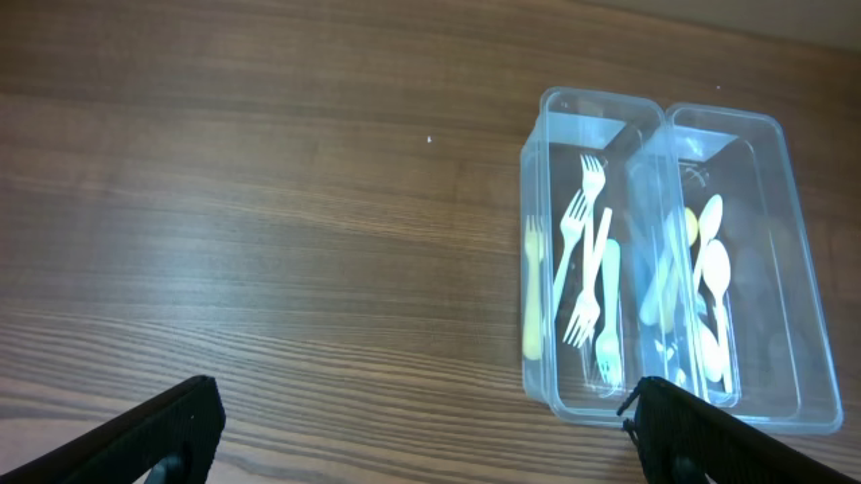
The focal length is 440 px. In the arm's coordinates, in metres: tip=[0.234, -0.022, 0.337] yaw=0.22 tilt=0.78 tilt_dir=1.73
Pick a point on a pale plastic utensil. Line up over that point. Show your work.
Pale plastic utensil: at (608, 355)
Spot straight below the gripper: (404, 390)
Gap right in the picture ~ 0.214 m
Gap up in the picture ~ 0.038 m
Picture right, in the arm's axes = (cos(yaw), sin(yaw)) = (cos(0.22), sin(0.22)) = (0.976, 0.218)
Picture up, in the arm's axes = (-sin(yaw), cos(yaw)) = (-0.218, 0.976)
Move = gap right * picture right + gap up * picture up = 0.214 * (0.976, 0.218) + 0.038 * (-0.218, 0.976) = (0.201, 0.084) m
Target = tip + move = (0.234, -0.022) + (0.201, 0.084) = (0.435, 0.062) m
Distance to move = sqrt(0.201**2 + 0.084**2) = 0.218 m
Lined up already (within 0.02 m)? 0.218 >= 0.02, so no
